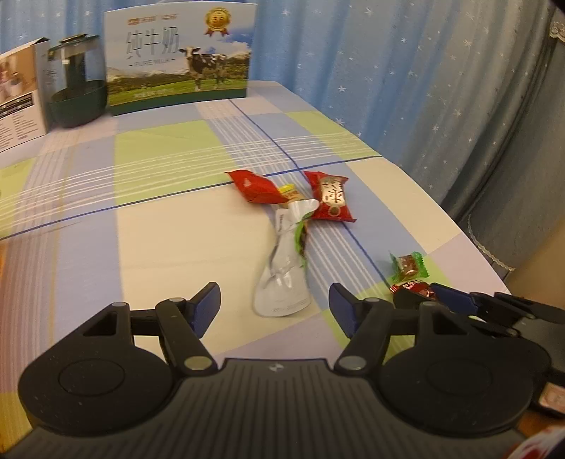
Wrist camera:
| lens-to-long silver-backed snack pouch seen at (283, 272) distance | 21.7 cm |
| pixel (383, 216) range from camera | 28.9 cm |
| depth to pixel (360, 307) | 9.9 cm |
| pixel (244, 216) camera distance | 25.6 cm |
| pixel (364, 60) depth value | 63.1 cm |
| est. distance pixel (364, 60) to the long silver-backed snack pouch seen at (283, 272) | 70.7 cm |
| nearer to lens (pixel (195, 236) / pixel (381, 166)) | Pixel (195, 236) |
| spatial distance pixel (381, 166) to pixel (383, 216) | 11.8 cm |
